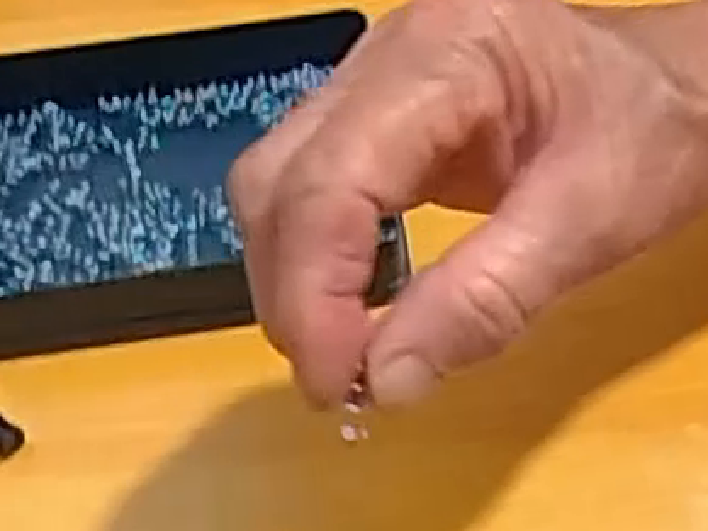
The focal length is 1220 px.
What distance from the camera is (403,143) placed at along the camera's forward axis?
0.774 feet

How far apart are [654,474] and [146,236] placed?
187mm

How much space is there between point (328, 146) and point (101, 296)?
0.572 ft

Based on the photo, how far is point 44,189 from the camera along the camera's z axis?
43.9 centimetres

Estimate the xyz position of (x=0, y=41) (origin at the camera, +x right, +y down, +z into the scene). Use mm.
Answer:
(-139, -88, 497)

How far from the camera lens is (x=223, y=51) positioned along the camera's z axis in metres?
0.450

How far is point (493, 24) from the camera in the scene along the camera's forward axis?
9.57 inches

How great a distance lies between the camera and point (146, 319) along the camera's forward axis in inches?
15.72

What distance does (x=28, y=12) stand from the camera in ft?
1.647

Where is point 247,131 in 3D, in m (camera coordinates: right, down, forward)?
(-0.039, -0.049, 0.452)

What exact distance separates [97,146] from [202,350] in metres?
0.094

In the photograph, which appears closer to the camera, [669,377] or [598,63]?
[598,63]

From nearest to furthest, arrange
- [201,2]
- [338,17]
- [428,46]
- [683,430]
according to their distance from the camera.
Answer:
1. [428,46]
2. [683,430]
3. [338,17]
4. [201,2]

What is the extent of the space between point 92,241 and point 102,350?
4.1 cm

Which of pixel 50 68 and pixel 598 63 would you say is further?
pixel 50 68

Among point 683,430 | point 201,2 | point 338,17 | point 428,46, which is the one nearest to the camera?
point 428,46

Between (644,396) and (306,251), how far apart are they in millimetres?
175

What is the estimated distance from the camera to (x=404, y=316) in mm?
246

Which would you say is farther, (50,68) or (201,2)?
(201,2)

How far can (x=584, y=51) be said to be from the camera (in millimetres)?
250

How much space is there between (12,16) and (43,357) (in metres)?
0.165

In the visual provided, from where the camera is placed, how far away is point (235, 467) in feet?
1.228

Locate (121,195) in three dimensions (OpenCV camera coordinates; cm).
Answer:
(-8.1, -2.4, 43.4)
